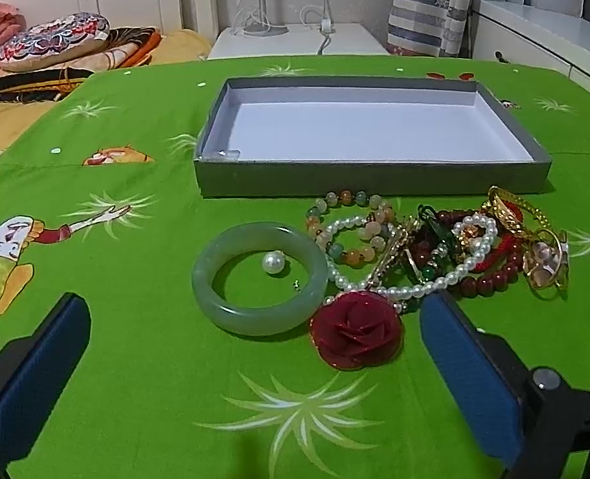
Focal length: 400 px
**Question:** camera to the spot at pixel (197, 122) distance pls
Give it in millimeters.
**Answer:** Around 392 millimeters

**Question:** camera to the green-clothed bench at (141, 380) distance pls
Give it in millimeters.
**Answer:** Around 189 millimeters

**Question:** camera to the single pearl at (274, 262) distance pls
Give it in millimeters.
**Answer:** Around 240 millimeters

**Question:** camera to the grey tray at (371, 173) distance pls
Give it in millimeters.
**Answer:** Around 283 millimeters

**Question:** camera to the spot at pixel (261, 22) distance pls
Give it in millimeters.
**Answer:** Around 1225 millimeters

